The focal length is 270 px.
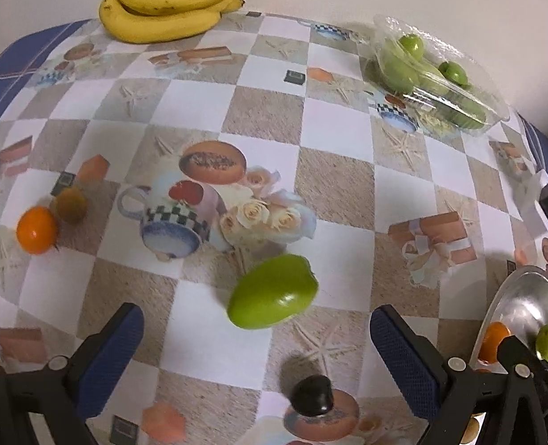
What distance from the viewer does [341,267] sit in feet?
0.62

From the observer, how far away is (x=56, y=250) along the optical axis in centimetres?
16.3

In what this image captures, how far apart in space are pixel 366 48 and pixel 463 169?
20.9 cm

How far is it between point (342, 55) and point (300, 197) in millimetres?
224

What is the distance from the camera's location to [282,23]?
310 millimetres

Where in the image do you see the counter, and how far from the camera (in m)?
(262, 116), 0.230 m

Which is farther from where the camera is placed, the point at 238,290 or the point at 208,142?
the point at 208,142

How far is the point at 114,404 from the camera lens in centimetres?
13.0

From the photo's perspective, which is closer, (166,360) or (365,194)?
(166,360)

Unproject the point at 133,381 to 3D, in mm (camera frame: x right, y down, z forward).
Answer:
(-90, 105, 140)

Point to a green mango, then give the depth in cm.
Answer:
(272, 290), 14.5 cm

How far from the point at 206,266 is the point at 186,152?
0.10 m

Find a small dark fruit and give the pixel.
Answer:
[311,394]

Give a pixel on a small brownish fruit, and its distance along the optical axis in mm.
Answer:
(70, 204), 161 mm

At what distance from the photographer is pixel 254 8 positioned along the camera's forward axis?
31.6cm

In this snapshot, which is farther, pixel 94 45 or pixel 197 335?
pixel 94 45

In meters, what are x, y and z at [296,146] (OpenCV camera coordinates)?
(0.019, -0.063, 0.222)

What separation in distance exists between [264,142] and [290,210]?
0.211 feet

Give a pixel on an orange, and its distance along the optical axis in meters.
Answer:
(36,230), 0.141 meters

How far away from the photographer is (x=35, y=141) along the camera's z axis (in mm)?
195

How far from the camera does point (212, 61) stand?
10.07 inches

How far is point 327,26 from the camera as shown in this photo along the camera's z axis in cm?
32.4
